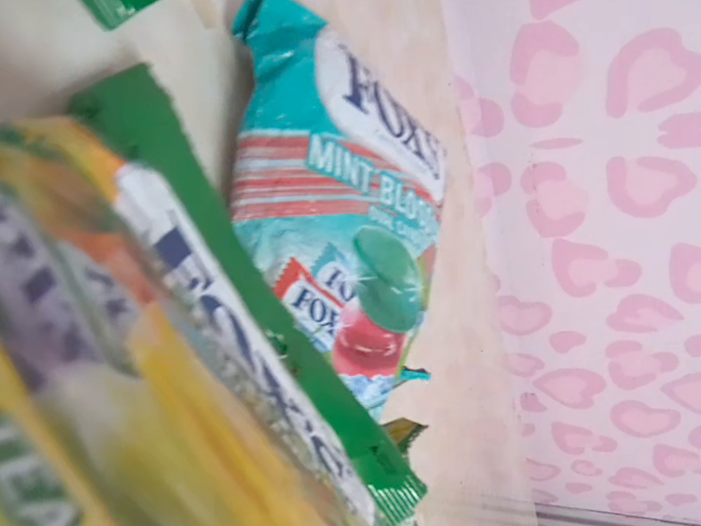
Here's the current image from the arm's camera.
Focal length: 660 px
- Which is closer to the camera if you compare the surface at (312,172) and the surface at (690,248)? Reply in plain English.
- The nearer one is the surface at (312,172).
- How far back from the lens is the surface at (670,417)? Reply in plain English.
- It's roughly 70.7 cm from the lens.
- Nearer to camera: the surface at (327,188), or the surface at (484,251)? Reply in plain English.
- the surface at (327,188)
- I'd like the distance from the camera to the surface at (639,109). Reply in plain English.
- The depth is 48.4 cm.
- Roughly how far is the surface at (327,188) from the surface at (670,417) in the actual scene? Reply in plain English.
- Roughly 63.5 cm.
